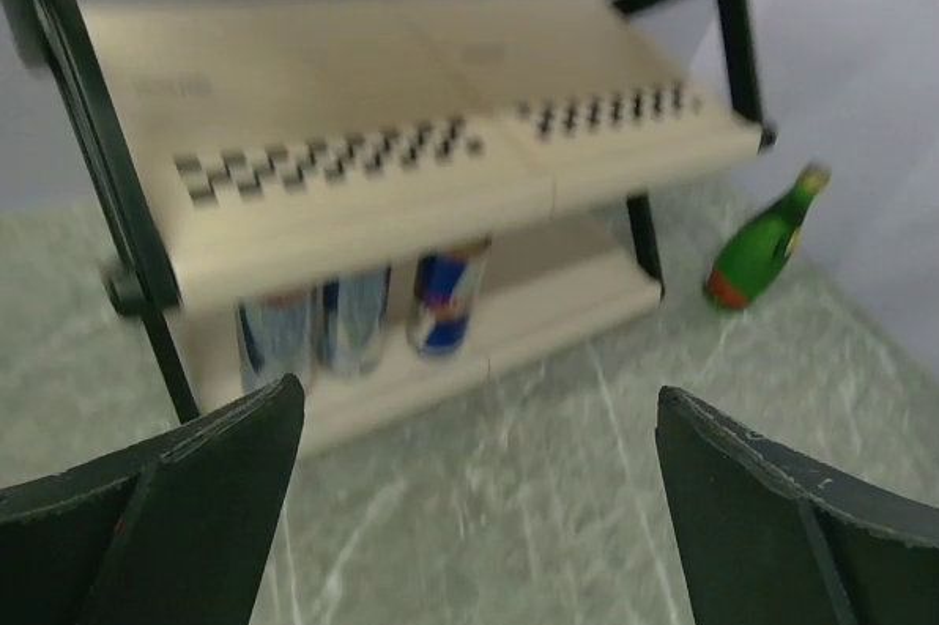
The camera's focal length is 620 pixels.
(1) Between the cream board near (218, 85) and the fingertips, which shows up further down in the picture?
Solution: The fingertips.
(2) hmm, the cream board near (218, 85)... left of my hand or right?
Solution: Left.
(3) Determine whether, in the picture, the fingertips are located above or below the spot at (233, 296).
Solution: Below.
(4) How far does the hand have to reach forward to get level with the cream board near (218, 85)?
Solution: 27.5 centimeters.
